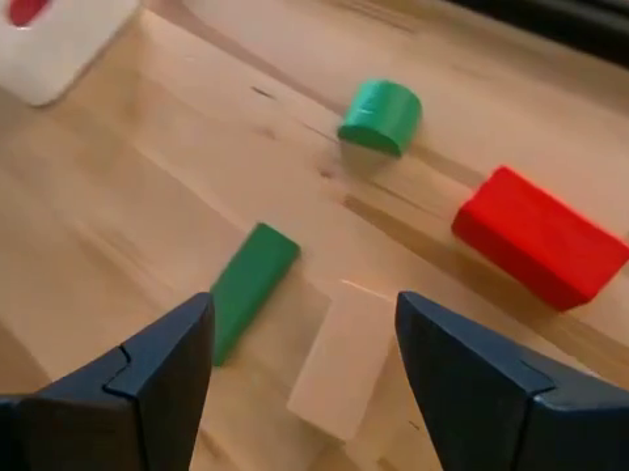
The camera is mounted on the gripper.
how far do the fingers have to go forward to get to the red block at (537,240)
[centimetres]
The gripper's remaining advance to be level with the red block at (537,240) is 6.7 cm.
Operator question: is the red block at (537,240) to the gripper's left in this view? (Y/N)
N.
